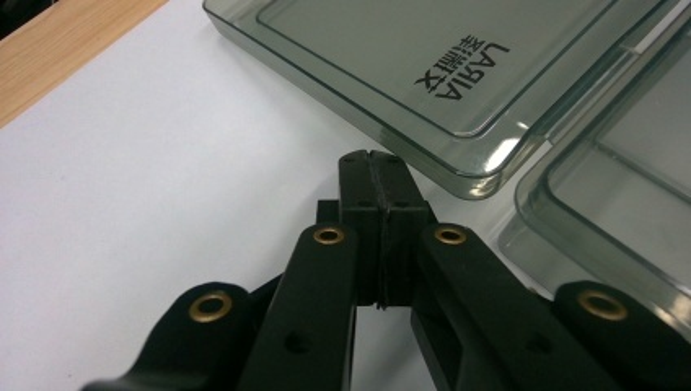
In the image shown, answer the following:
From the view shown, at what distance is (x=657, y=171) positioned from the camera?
9.9 centimetres

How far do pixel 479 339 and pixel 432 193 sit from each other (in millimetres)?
53

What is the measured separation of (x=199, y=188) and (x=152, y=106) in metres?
0.047

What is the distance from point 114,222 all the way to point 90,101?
2.44 inches

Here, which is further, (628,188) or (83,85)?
(83,85)

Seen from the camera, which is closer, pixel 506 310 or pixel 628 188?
pixel 506 310

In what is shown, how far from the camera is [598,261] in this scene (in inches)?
3.64

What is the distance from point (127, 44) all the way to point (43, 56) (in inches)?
3.09

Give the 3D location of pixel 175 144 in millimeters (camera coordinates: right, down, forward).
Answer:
(-64, -19, 132)

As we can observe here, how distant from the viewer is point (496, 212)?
0.104m

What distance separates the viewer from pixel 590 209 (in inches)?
3.88

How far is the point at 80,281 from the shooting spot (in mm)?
115

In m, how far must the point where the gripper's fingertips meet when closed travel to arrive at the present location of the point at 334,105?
0.037

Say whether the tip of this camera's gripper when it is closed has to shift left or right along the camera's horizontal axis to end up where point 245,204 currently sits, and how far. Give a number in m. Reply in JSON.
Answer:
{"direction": "left", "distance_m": 0.043}

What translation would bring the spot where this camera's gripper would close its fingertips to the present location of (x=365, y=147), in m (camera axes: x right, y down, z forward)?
(-0.003, -0.017, 0.002)

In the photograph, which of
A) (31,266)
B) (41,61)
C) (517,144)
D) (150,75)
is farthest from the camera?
(41,61)

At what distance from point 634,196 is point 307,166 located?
97mm

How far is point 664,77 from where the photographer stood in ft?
0.367

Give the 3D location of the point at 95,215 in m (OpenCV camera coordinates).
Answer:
(-0.089, 0.007, 0.124)

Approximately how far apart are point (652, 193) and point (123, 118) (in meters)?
0.184

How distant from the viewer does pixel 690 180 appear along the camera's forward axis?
9.7 centimetres

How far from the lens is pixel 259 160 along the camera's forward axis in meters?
0.124

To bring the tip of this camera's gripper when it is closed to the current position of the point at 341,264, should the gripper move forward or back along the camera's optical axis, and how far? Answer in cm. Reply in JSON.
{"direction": "back", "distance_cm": 4.4}

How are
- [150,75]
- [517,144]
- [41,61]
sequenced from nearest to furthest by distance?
1. [517,144]
2. [150,75]
3. [41,61]

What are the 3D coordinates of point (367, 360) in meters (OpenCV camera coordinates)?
(0.006, 0.043, 0.093)

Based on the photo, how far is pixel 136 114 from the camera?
0.464ft

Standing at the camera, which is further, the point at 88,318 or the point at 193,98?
the point at 193,98
